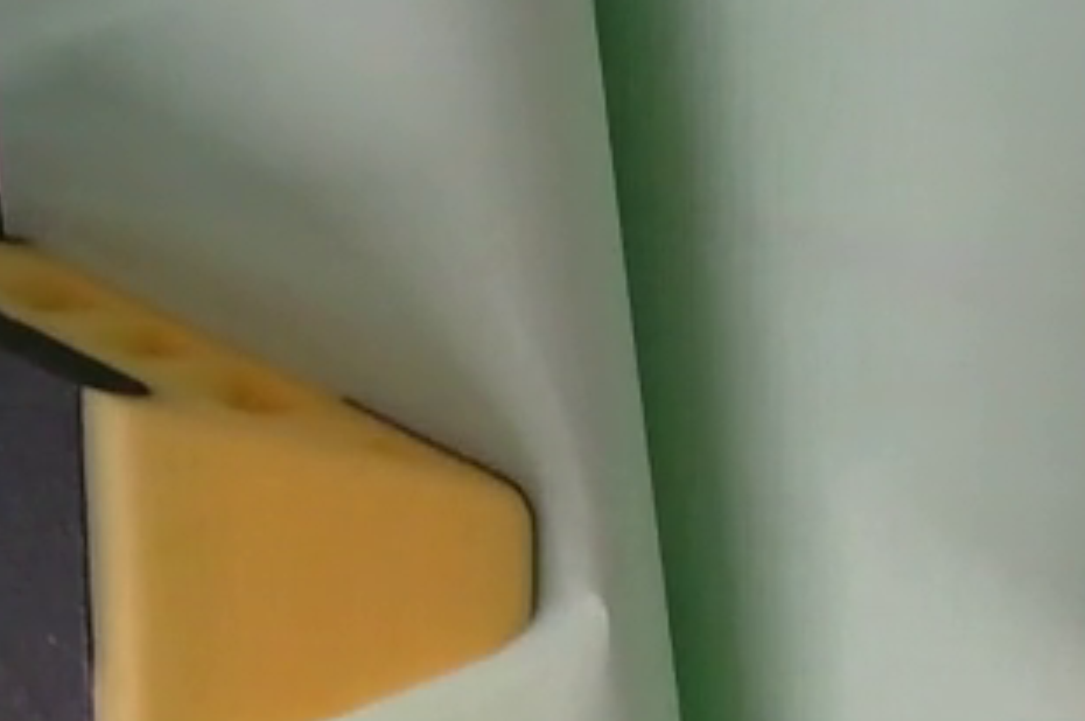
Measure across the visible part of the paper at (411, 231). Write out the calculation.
True size: about 5.4 cm
Edge pixels: (95, 272), (615, 206)
Size in the image = sqrt((615 - 95)^2 + (272 - 206)^2) = 524 px
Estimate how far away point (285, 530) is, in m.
0.118
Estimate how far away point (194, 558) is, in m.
0.115
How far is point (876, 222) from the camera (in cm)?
13.0
